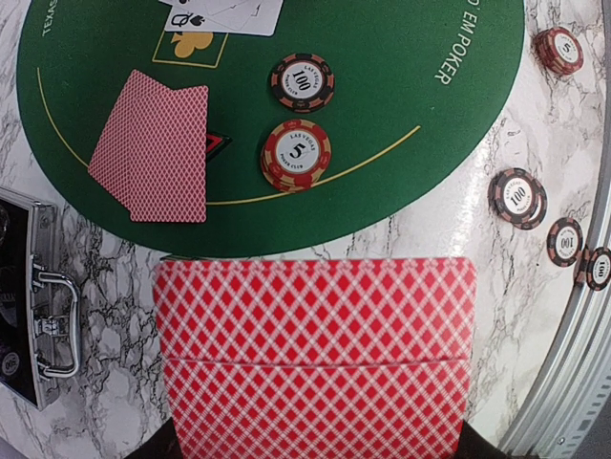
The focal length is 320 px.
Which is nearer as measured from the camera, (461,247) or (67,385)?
(461,247)

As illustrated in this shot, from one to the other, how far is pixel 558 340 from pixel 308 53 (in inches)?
11.99

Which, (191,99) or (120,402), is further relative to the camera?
(120,402)

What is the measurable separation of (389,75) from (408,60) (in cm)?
1.8

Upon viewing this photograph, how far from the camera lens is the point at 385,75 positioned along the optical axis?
0.194 metres

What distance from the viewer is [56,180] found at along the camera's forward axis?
0.212 metres

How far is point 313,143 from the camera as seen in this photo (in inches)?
7.42

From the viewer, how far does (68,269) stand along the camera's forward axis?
0.222 m

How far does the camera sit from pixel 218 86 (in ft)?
0.653

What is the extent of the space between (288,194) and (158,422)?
0.231 m

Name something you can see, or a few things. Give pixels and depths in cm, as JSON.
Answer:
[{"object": "triangular marker", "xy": [218, 143], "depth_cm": 19.6}, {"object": "green mat", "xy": [382, 115], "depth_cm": 19.7}]

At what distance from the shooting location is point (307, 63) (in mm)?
189

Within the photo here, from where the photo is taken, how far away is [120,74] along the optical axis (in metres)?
0.200

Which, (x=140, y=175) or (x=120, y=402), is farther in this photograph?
(x=120, y=402)

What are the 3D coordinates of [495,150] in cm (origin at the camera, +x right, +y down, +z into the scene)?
(13.0, -6.0, 19.8)

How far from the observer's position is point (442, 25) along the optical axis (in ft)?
0.613

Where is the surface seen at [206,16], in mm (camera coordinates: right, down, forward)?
(-78, -162, 192)

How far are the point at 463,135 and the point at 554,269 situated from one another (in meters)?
0.130
